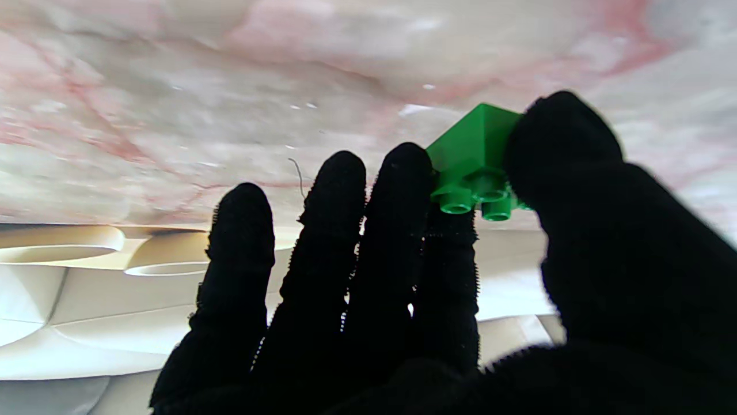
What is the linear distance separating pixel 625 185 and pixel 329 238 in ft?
0.241

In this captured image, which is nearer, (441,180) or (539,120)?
(539,120)

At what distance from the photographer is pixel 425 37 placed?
13.1 cm

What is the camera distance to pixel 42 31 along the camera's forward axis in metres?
0.126

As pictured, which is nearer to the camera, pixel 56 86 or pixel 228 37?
pixel 228 37

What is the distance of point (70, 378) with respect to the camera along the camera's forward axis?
1.207ft

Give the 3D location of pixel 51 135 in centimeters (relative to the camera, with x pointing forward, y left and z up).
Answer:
(20.7, 20.5, 4.7)

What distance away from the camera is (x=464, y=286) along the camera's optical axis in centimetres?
11.2

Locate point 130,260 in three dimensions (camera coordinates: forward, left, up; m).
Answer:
(0.426, 0.309, -0.073)

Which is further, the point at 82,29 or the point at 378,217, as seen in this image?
the point at 82,29

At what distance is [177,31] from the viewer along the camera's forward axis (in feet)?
0.419

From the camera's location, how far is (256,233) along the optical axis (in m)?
0.102

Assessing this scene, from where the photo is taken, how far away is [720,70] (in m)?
0.149

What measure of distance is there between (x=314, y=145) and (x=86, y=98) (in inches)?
5.09

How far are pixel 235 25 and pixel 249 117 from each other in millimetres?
67

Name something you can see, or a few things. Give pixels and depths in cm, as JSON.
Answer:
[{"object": "green brick", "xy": [475, 157], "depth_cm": 9.2}]

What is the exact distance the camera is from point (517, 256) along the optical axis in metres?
0.476

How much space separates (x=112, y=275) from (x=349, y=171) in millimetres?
467
